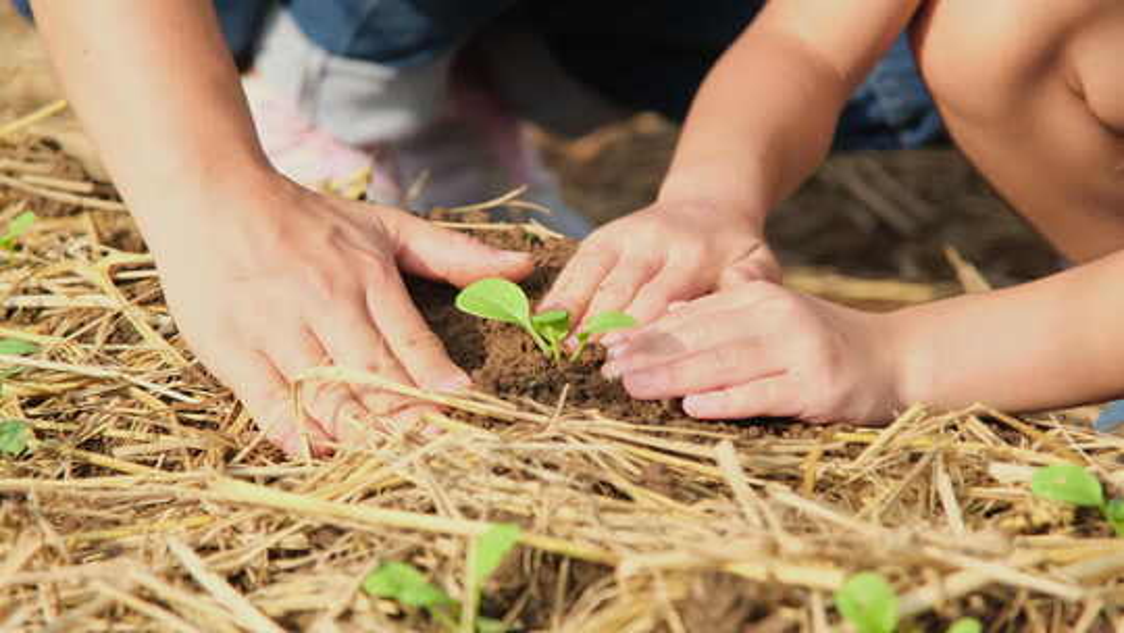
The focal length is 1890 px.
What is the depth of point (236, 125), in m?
0.844
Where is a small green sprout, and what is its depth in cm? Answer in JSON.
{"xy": [535, 325], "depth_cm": 79.9}
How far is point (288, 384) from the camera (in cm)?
79.3
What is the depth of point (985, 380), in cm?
80.6
